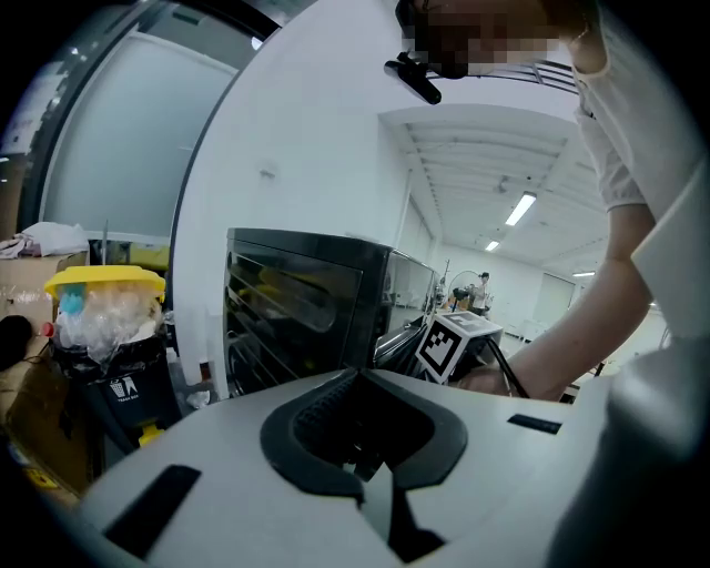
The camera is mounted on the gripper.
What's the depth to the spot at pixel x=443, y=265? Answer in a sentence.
The depth is 5.50 meters.
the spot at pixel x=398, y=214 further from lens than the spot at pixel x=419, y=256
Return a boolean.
false
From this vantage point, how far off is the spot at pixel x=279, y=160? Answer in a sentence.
It's 0.79 meters away.
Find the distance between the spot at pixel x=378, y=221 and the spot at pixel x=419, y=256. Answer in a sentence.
I get 3.23 meters.
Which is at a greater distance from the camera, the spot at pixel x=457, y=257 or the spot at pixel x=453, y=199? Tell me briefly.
Farther: the spot at pixel x=457, y=257
